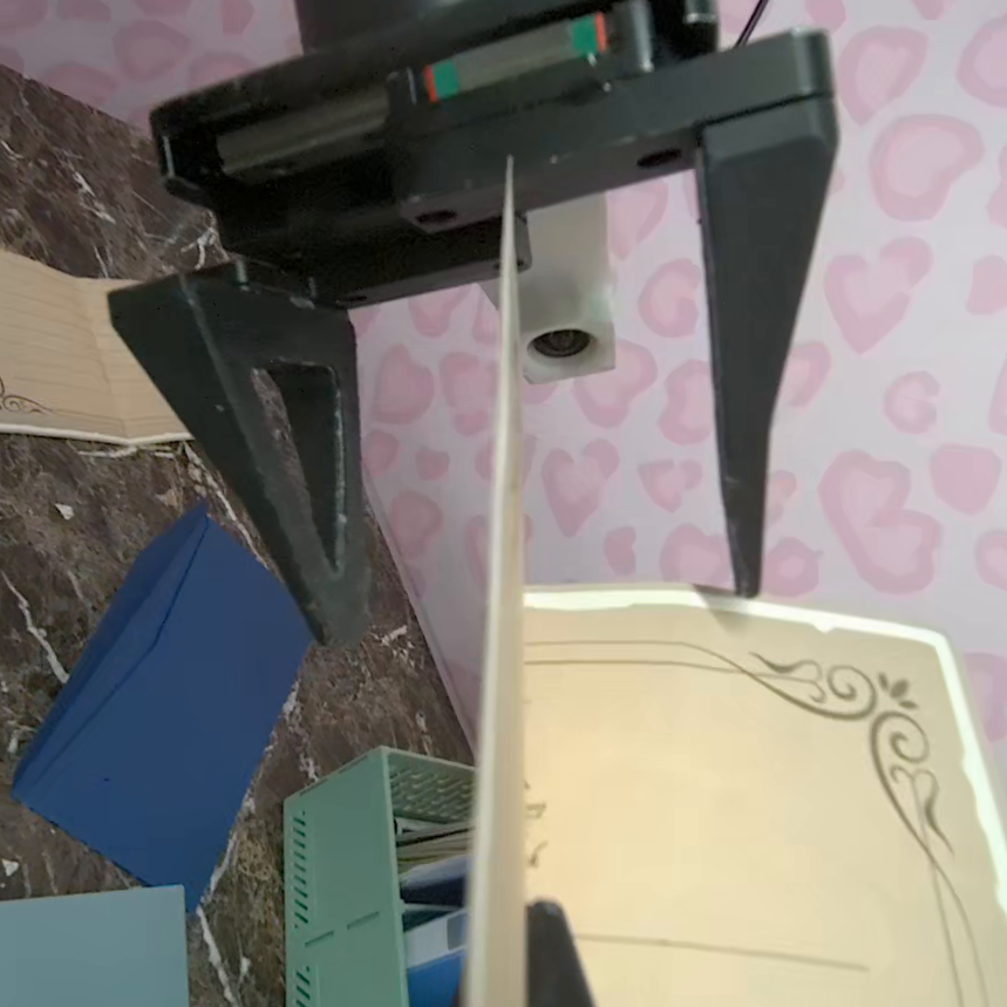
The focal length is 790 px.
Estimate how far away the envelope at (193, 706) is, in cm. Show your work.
Real size ≈ 12.3 cm
Opposite edges: (87, 645), (265, 747)
Size in the image = √((265 - 87)² + (747 - 645)²) = 205 px
Depth = focal length × real size / size in the image = 790 × 12.3 / 205 = 47.4 cm
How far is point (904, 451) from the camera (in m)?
0.56
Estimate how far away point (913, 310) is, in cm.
56.2
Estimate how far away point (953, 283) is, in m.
0.55
